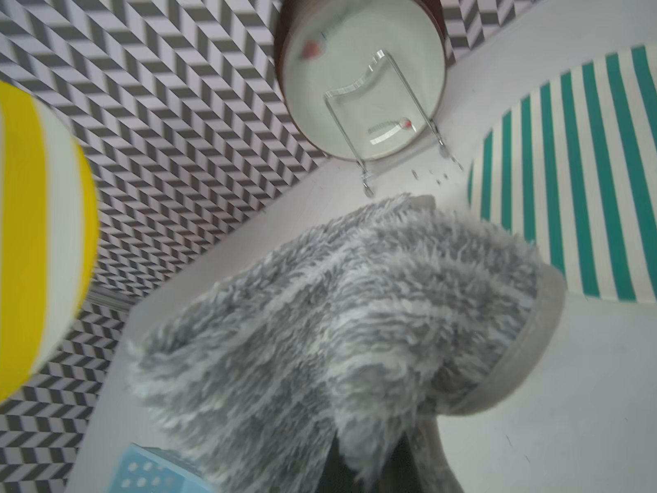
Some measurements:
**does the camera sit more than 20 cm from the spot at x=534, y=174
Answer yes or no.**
yes

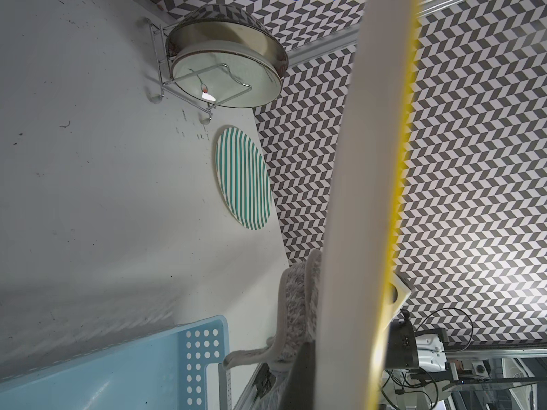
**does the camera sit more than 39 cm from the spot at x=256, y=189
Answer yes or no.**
yes

